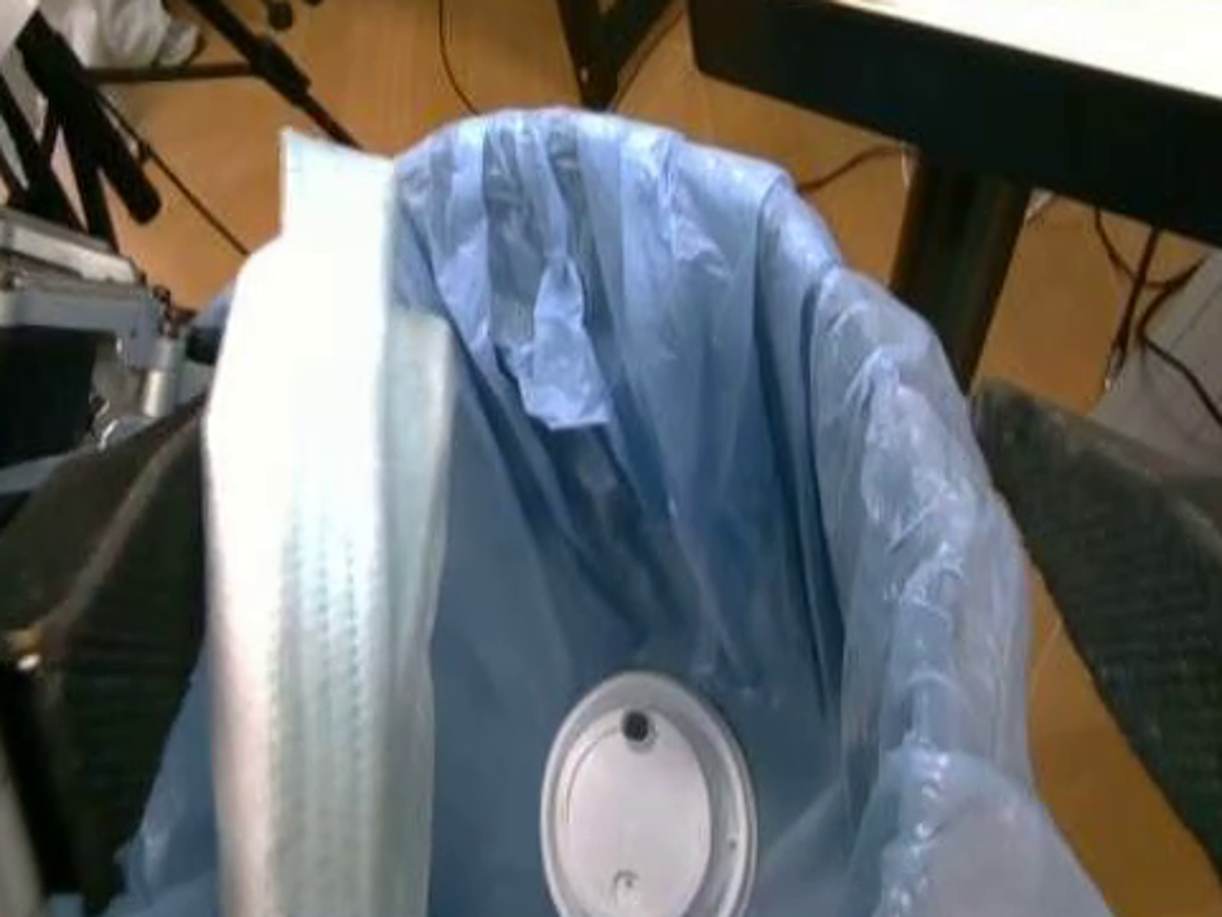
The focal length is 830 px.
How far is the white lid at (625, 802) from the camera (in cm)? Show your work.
True span ≈ 8.2 cm
Edges: (542, 802), (753, 802)
Apparent span = 753 − 542 = 211 px
Distance from the camera = focal length × true span / apparent span = 830 × 8.2 / 211 = 32.3 cm
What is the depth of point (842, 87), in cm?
26.2
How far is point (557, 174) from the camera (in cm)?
22.3
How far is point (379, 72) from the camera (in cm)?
172.0
